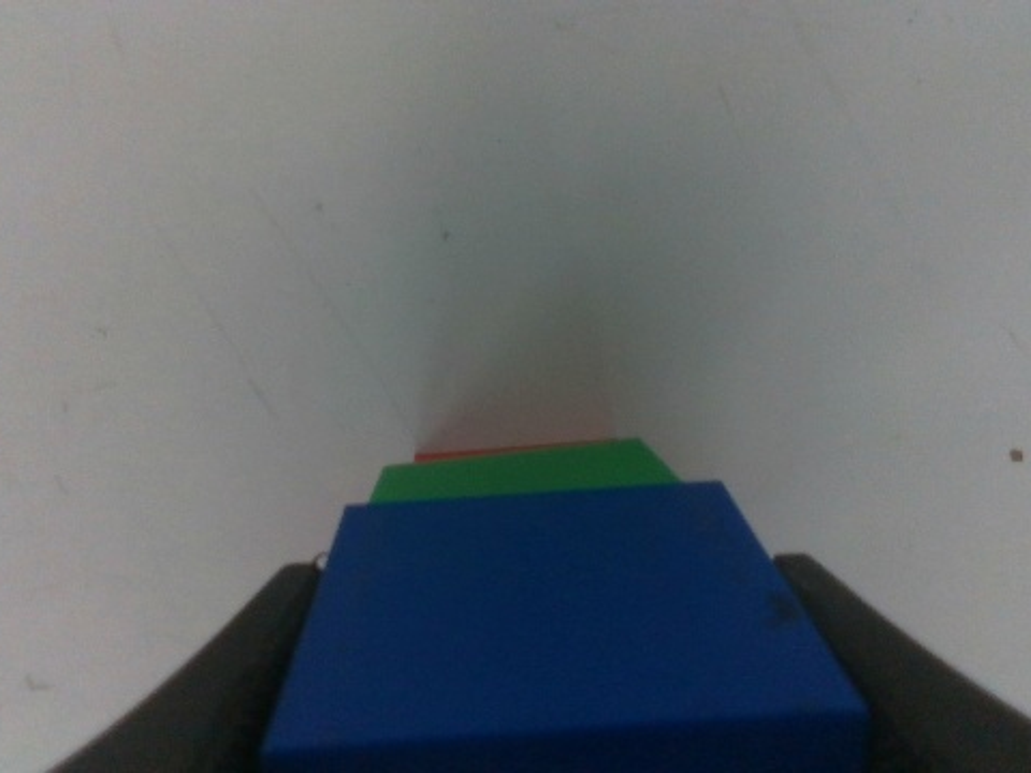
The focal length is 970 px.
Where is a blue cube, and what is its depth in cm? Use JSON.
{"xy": [553, 632], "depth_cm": 10.1}
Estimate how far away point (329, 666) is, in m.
0.10
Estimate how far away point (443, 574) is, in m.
0.12
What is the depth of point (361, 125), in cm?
22.6
